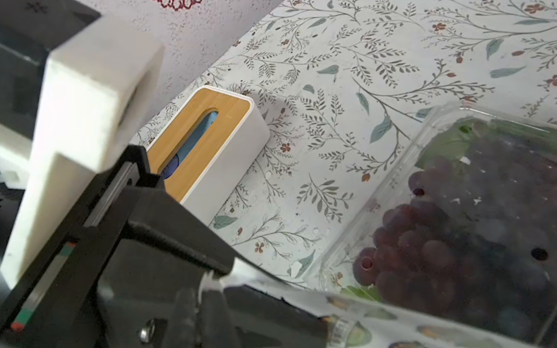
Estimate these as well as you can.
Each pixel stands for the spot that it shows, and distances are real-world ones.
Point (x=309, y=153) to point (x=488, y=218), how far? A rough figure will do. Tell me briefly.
Somewhere around 22 cm.
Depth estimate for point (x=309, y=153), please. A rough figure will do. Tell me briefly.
That's 47 cm.
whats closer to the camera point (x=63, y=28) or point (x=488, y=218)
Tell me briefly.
Should be point (x=63, y=28).
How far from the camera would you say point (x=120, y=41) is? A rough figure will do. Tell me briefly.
It's about 8 cm away.
